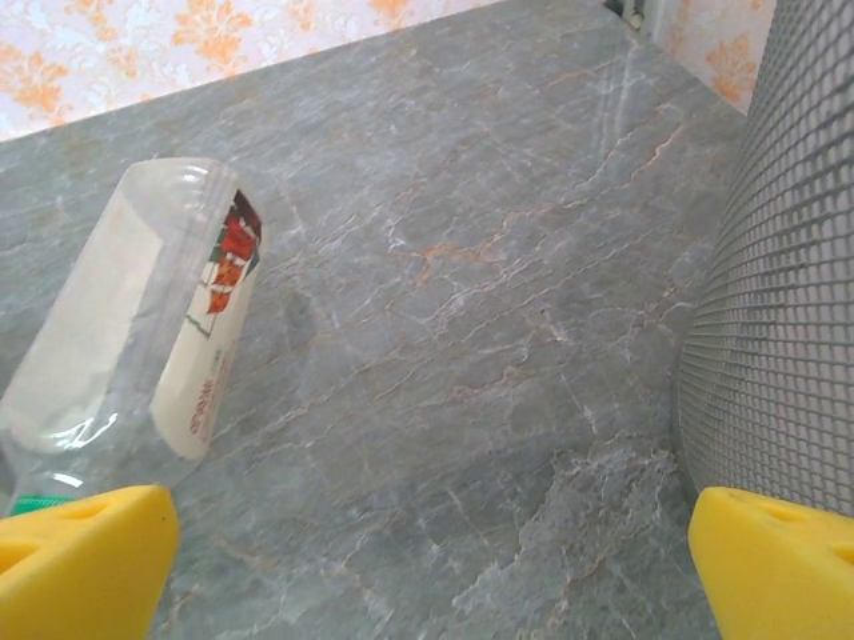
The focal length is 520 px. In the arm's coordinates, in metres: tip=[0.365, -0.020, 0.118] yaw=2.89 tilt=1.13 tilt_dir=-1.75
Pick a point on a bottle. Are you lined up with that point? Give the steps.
Bottle: pixel (111, 400)
Where the gripper would land if lowered straight down: (482, 608)
Error right in the picture ~ -0.117 m
Error up in the picture ~ 0.056 m
Picture right, in the arm's axes = (cos(yaw), sin(yaw)) = (cos(2.89), sin(2.89)) = (-0.969, 0.249)
Picture up, in the arm's axes = (-sin(yaw), cos(yaw)) = (-0.249, -0.969)
Move = error right * picture right + error up * picture up = -0.117 * (-0.969, 0.249) + 0.056 * (-0.249, -0.969) = (0.099, -0.083) m
Goal = tip + move = (0.365, -0.020) + (0.099, -0.083) = (0.464, -0.103) m
Length of the move = sqrt(0.099**2 + (-0.083)**2) = 0.129 m
Lined up (within 0.02 m)? 0.129 >= 0.02, so no
